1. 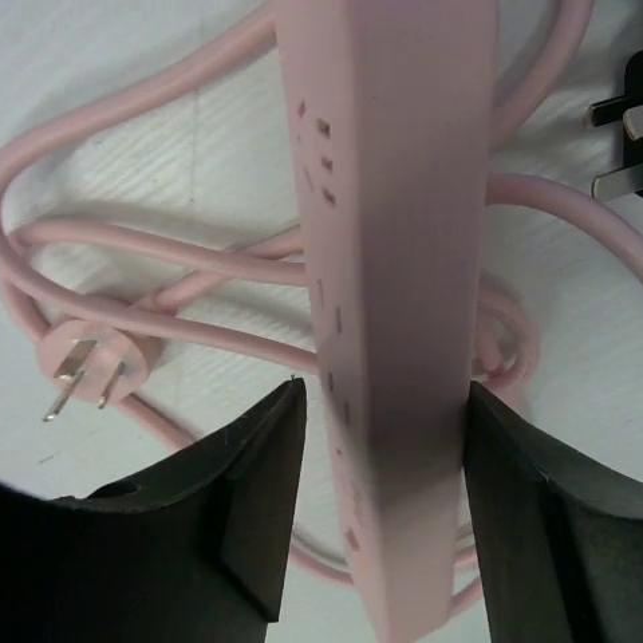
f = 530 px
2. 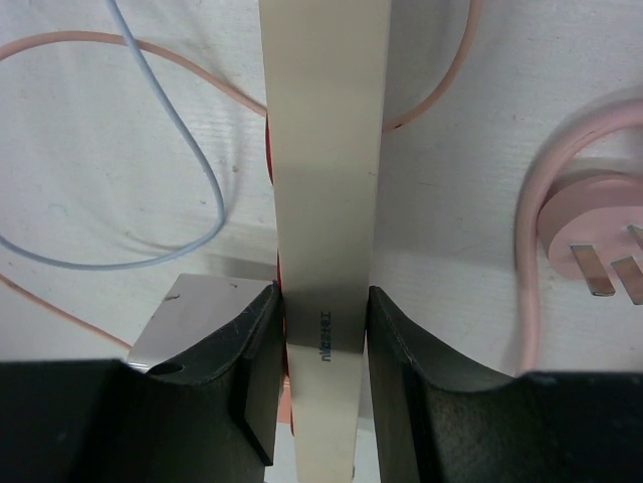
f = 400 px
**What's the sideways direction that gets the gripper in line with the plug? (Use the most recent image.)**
right

